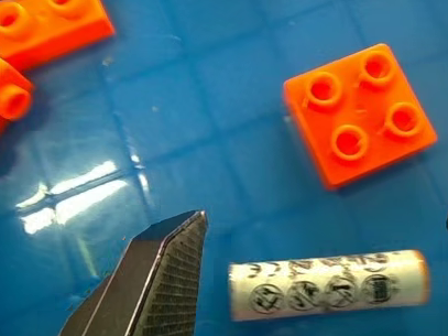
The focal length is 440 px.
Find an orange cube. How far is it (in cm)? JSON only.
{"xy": [360, 118], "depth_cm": 11.6}
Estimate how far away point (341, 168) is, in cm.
11.5
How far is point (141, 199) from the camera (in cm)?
12.1
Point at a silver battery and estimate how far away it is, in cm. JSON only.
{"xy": [280, 289], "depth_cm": 10.5}
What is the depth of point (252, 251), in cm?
11.9
